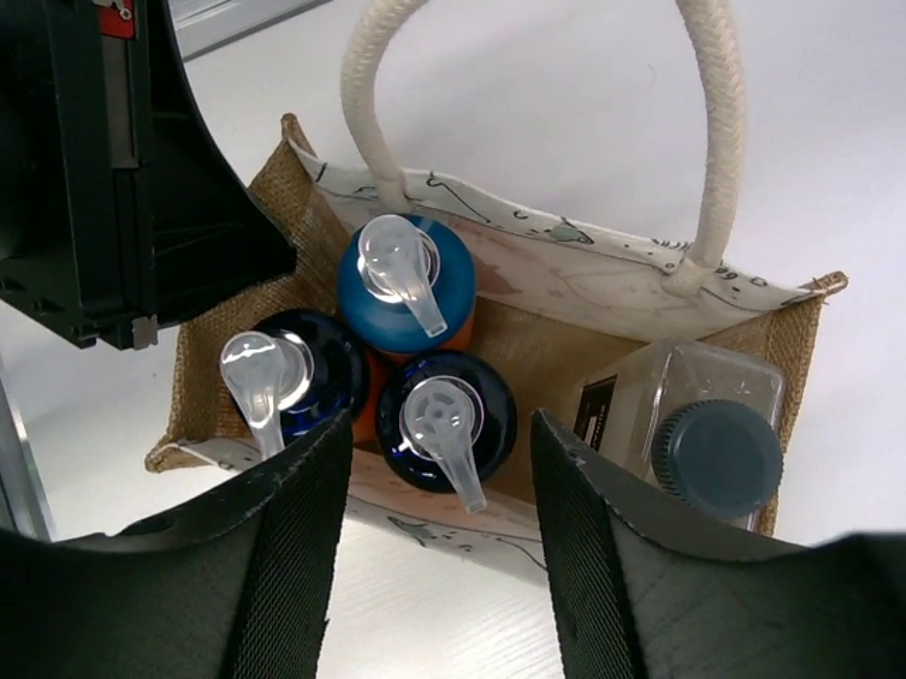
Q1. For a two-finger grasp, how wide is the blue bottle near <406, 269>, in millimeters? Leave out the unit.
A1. 53

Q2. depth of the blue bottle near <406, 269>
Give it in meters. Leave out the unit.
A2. 0.170

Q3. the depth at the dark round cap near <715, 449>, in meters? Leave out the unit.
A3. 0.162

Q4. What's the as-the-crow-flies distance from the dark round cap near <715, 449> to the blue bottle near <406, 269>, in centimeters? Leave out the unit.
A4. 10.6

